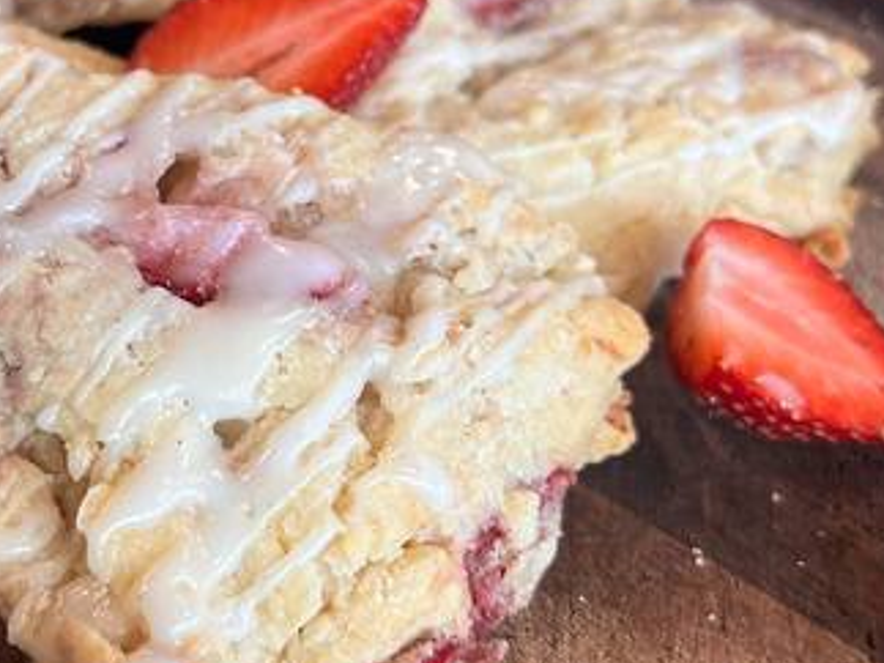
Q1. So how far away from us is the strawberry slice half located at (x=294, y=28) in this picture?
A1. It's about 28.0 centimeters away.

